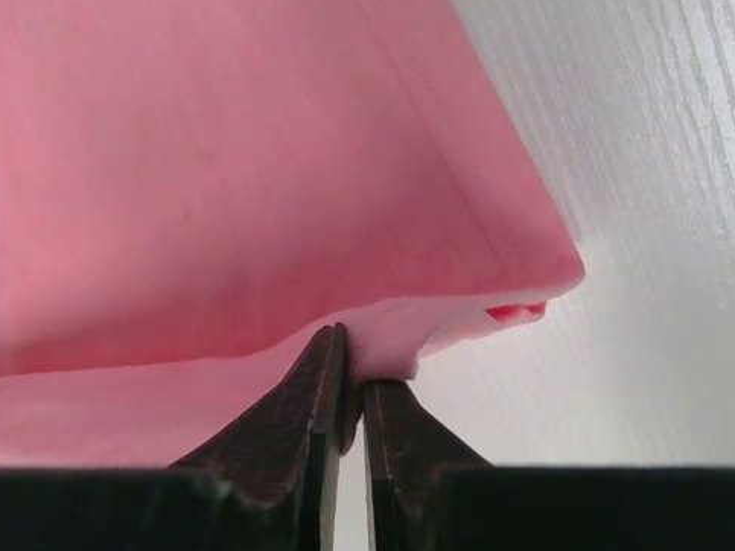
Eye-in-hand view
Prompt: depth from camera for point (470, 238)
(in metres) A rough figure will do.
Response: Depth: 0.22 metres.

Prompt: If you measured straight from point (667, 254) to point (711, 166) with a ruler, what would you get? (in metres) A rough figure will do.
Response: Around 0.03 metres.

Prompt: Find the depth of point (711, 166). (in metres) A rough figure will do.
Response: 0.19 metres, roughly.

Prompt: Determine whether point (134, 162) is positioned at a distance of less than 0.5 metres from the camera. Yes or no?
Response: Yes.

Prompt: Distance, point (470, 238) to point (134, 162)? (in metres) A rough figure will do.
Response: About 0.12 metres.

